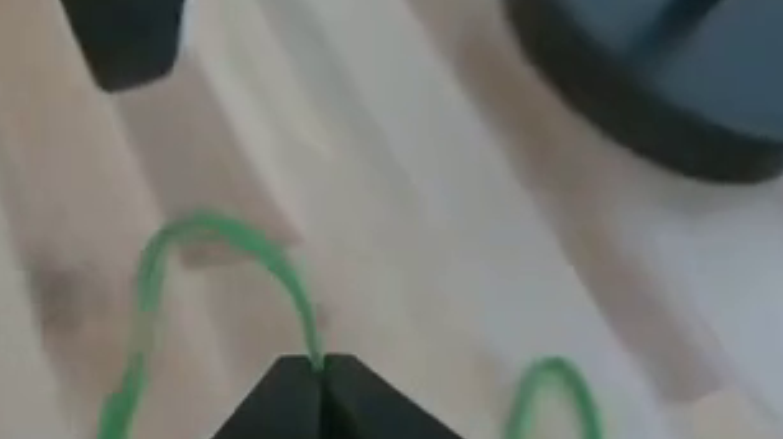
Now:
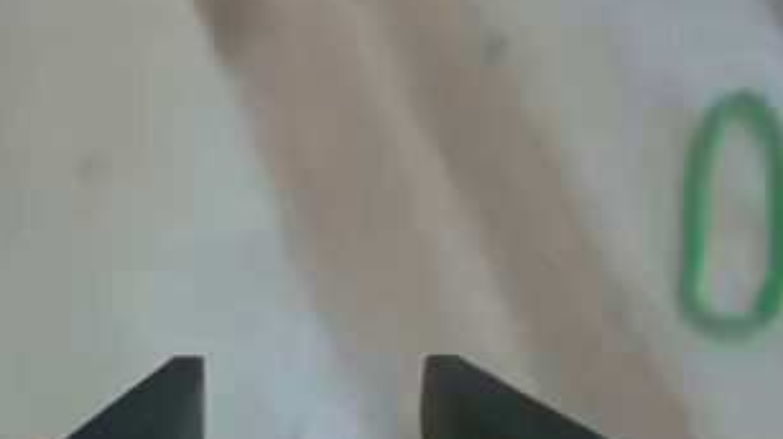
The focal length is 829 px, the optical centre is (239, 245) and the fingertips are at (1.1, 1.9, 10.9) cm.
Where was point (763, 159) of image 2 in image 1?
[576, 420]
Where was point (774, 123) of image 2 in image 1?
[583, 389]
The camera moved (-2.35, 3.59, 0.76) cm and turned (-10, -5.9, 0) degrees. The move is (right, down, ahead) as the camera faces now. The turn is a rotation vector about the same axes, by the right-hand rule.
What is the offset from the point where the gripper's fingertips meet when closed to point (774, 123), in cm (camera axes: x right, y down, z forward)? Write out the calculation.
Match in image 1: (583, 389)
Lens distortion: small
Corrected for the turn = (583, 389) rotated by (10, 5.9, 0) degrees = (682, 246)
Disparity in y = 246 - 123 = 123 px
Pixels from centre = 246 - 245 = 1 px
Depth = (focal length * move down - pixels from centre * move ahead) / disparity = (829 * 3.59 - 1 * 0.76) / 123 = (2976.11 - 0.76) / 123 = 2975.35 / 123 = 24.2 cm
Right of the camera: about 15.8 cm
Down from the camera: about -3.6 cm
Offset = (right, down, depth) - fingertips = (15.8, -3.6, 24.2) - (1.1, 1.9, 10.9) = (14.7, -5.5, 13.3) cm
If I closed now, would that point be between the fingertips? no
